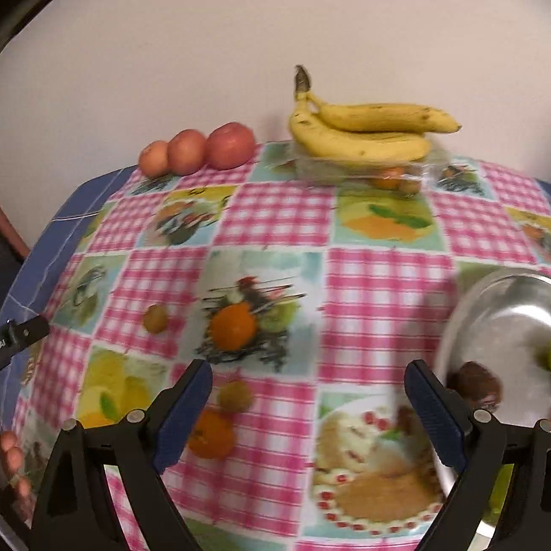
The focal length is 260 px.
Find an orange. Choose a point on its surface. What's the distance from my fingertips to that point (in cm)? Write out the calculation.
Where the fingertips would meet: at (308, 362), depth: about 12.9 cm
Orange: at (233, 324), depth: about 18.2 cm
Ahead = object depth - fingertip depth = 18.2 - 12.9 = 5.3 cm
Right of the fingertips: about -5.4 cm
Down from the fingertips: about -1.2 cm
Total distance = sqrt(ahead^2 + right^2 + down^2) = sqrt(5.3^2 + (-5.4)^2 + (-1.2)^2) = 7.7 cm
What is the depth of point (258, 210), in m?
0.283
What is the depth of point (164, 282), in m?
0.245
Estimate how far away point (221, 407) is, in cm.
16.1
